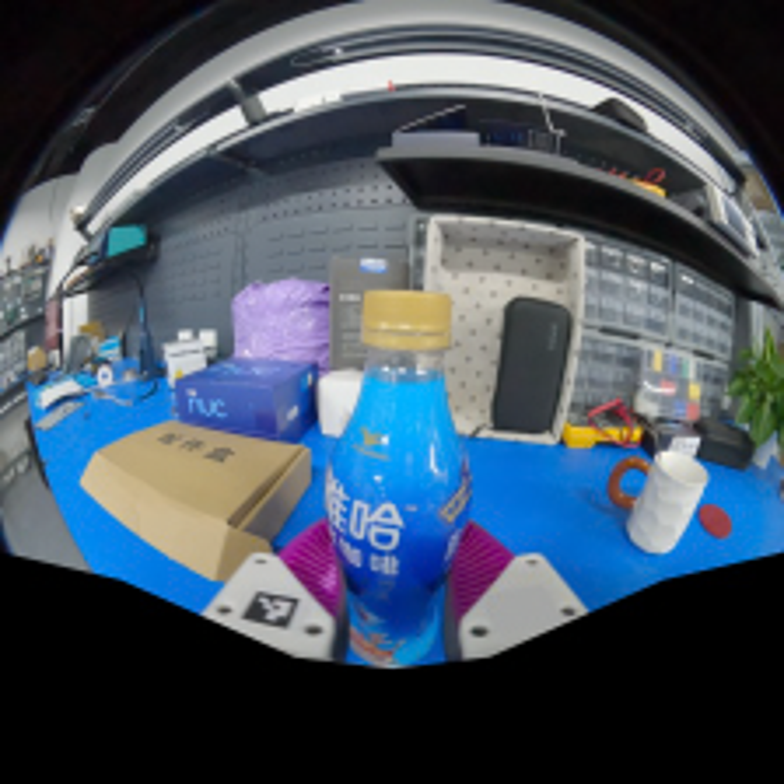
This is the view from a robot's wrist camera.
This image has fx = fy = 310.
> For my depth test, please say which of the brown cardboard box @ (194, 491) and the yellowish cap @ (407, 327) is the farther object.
The brown cardboard box
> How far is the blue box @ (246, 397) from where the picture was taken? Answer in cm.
37.7 centimetres
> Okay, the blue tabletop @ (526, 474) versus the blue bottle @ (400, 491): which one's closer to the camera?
The blue bottle
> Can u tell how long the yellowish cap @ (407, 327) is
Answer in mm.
25 millimetres
